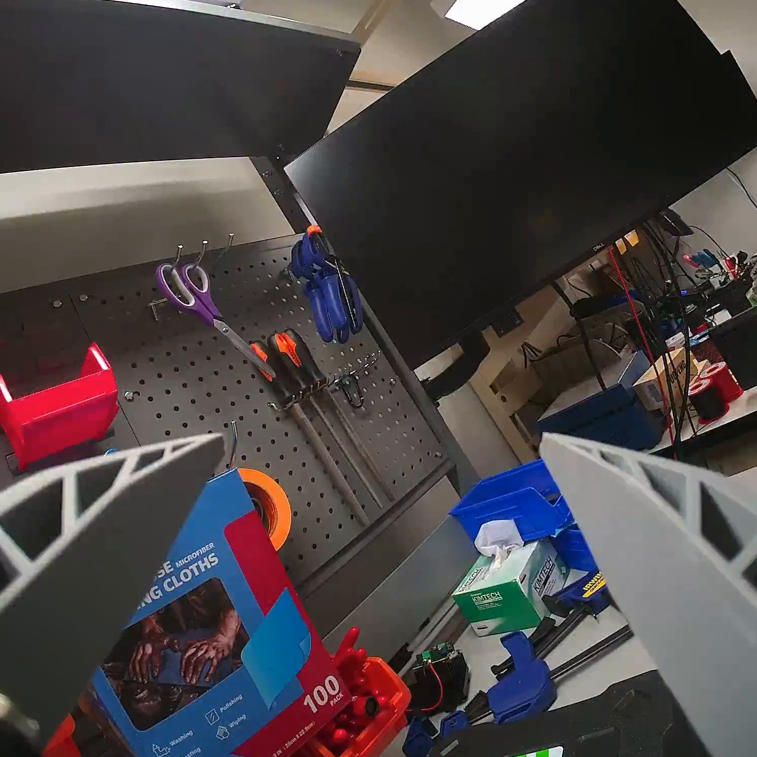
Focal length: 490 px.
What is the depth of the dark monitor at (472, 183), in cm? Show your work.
True span: about 60.0 cm
Opposite edges: (348, 266), (702, 33)
Apparent span = sqrt((702 - 348)^2 + (266 - 33)^2) = 424 px
Distance from the camera = focal length * true span / apparent span = 490 * 60.0 / 424 = 69.3 cm
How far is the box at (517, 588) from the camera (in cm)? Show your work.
True span: about 16.5 cm
Opposite edges: (458, 606), (568, 574)
Apparent span = sqrt((568 - 458)^2 + (606 - 574)^2) = 115 px
Distance from the camera = focal length * true span / apparent span = 490 * 16.5 / 115 = 70.3 cm
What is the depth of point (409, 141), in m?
0.688
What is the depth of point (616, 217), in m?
0.646
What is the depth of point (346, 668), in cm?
45.2
